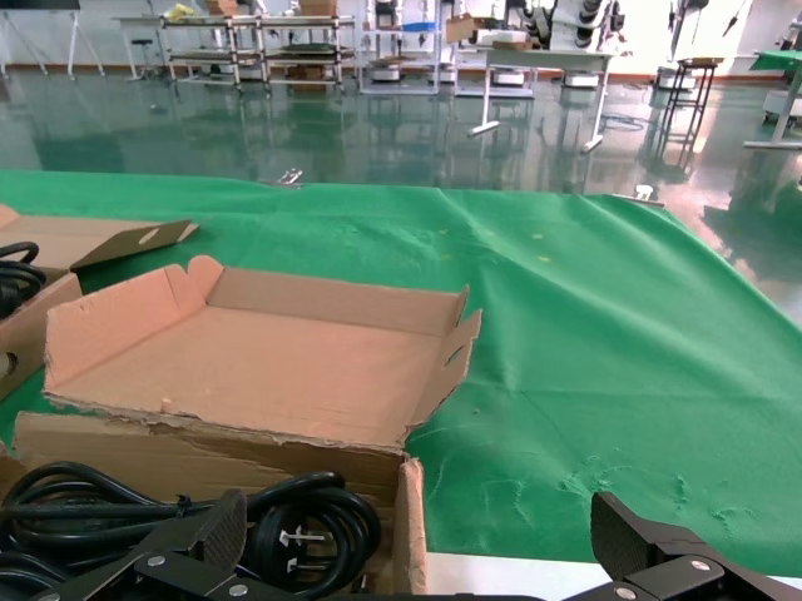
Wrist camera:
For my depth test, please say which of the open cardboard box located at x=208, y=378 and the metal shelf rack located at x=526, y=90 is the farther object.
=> metal shelf rack
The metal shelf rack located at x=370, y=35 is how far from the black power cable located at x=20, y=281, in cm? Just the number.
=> 473.8
